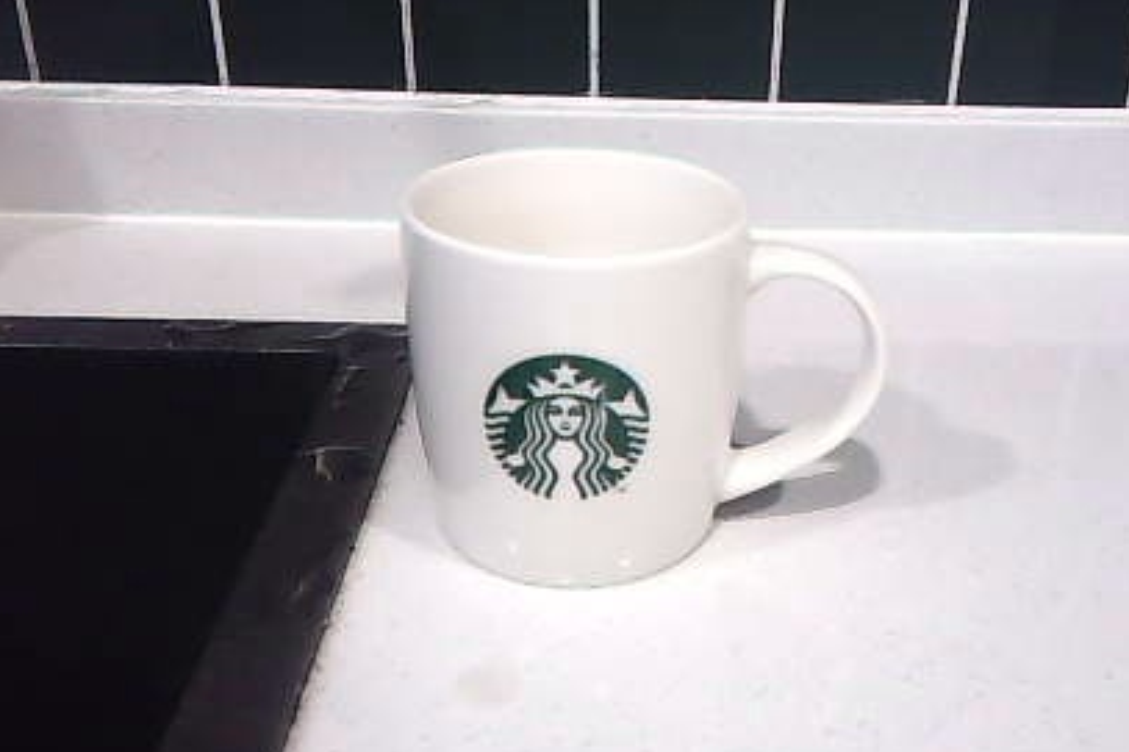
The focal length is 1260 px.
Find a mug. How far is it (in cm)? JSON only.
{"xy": [581, 278], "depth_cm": 27.6}
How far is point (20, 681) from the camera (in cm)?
47.6
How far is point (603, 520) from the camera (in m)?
0.309
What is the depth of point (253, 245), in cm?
52.8
